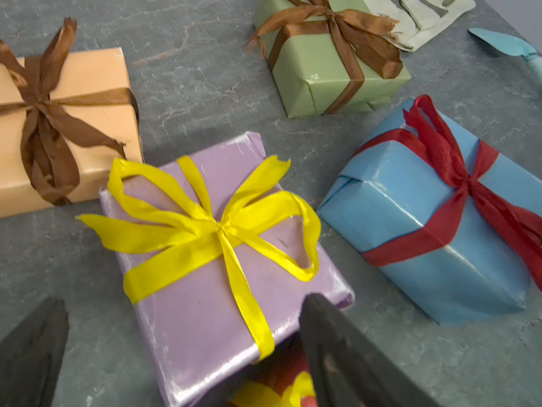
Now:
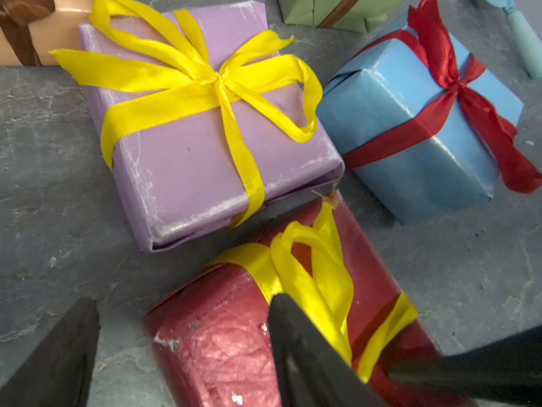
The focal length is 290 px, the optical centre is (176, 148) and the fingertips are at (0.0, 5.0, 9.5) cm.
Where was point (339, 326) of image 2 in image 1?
out of view
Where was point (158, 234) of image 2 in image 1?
[175, 401]
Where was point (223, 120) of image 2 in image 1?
[227, 270]
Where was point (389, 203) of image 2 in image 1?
[419, 302]
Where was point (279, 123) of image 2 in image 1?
[282, 264]
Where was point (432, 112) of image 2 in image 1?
[442, 217]
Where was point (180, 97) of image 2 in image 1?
[188, 251]
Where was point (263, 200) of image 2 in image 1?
[273, 346]
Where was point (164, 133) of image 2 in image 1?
[176, 290]
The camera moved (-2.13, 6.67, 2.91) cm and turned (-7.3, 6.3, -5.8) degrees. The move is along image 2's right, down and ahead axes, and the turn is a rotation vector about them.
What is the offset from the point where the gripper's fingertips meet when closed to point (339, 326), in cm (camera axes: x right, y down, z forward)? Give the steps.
Match in image 1: out of view, so can't triangulate
Estimated depth ≈ 11.1 cm
Right of the camera ≈ 6.3 cm
Down from the camera ≈ 6.4 cm
From the fingertips = (right, down, depth) - fingertips = (6.3, 6.4, 11.1) - (0.0, 5.0, 9.5) = (6.3, 1.4, 1.6) cm
Would closing now pinch that exact spot? no
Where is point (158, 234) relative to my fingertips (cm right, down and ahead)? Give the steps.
Match in image 1: (175, 401)
Lens distortion: small, but non-square pixels can throw off triangulation
Estimated depth ≈ 14.3 cm
Right of the camera ≈ -0.9 cm
Down from the camera ≈ 4.0 cm
From the fingertips = (right, down, depth) - fingertips = (-0.9, 4.0, 14.3) - (0.0, 5.0, 9.5) = (-0.9, -1.0, 4.8) cm
Would closing now pinch that exact spot? no
